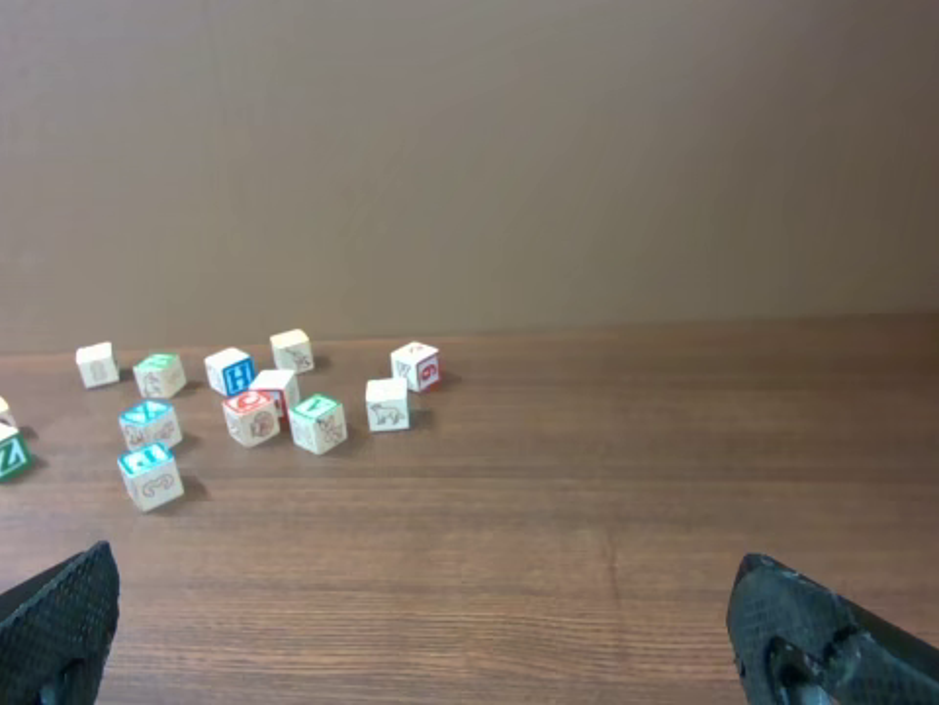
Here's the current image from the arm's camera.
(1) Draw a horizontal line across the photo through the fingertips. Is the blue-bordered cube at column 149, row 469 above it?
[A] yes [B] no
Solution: [A] yes
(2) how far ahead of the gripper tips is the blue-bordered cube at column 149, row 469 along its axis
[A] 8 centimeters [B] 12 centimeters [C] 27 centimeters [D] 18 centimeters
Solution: [C] 27 centimeters
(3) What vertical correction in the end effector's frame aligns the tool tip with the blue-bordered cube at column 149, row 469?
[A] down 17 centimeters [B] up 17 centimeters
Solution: [A] down 17 centimeters
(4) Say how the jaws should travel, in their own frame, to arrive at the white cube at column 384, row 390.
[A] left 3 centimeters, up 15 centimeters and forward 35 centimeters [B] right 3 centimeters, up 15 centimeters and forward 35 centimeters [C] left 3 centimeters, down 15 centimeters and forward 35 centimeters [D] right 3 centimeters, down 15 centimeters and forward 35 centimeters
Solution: [C] left 3 centimeters, down 15 centimeters and forward 35 centimeters
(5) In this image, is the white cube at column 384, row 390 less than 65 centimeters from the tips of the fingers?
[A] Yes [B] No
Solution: [A] Yes
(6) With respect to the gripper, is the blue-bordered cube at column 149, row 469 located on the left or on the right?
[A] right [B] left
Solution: [B] left
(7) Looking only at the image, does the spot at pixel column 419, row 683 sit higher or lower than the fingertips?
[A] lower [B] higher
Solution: [A] lower
